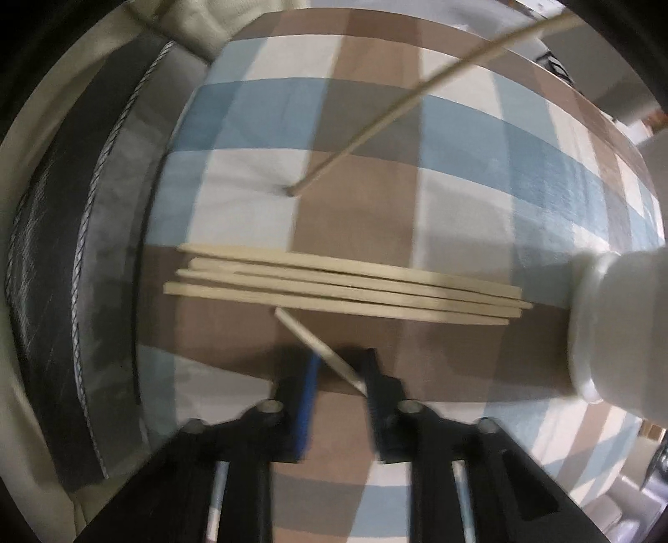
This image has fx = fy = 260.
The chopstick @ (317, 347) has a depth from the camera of 11.1cm.
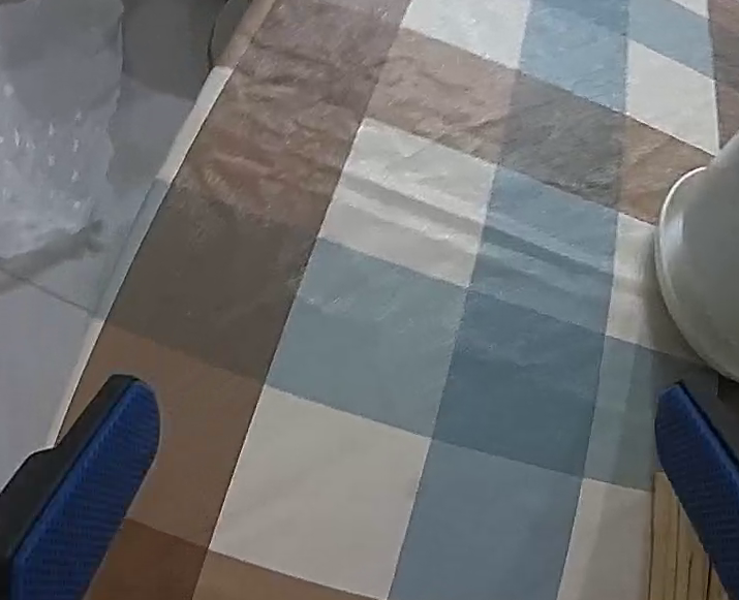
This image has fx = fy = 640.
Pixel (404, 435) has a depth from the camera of 22.9cm.
